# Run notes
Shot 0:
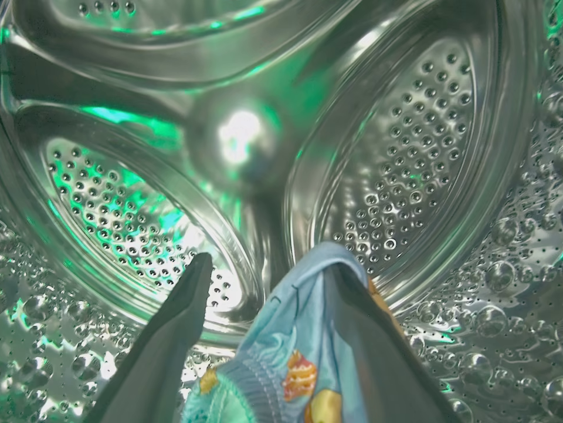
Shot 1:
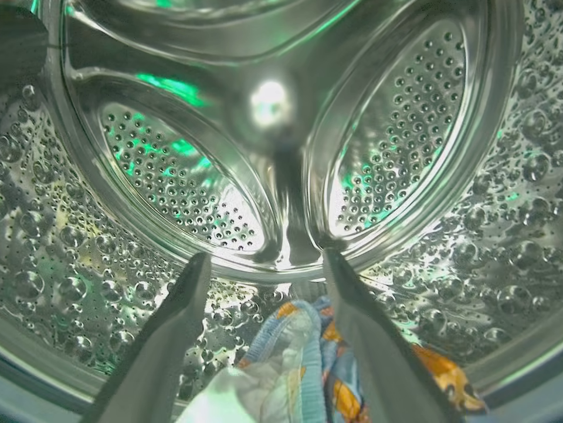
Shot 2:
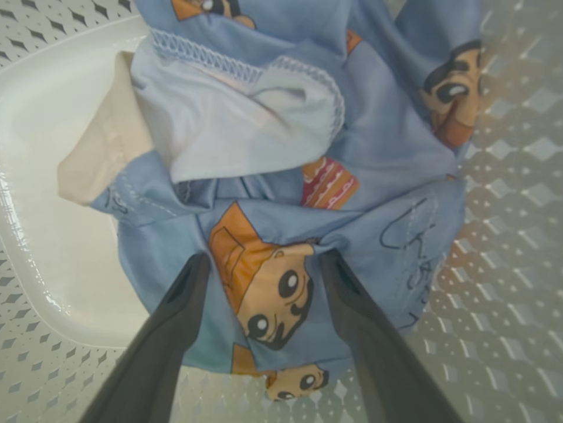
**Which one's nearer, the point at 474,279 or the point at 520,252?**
The point at 520,252 is nearer.

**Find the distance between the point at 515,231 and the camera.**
Approximately 11 cm.

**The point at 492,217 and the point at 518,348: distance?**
Somewhere around 5 cm.

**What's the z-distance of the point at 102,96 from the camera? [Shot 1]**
About 36 cm.

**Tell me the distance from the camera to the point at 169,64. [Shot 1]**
The depth is 33 cm.

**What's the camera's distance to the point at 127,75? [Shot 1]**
Around 34 cm.

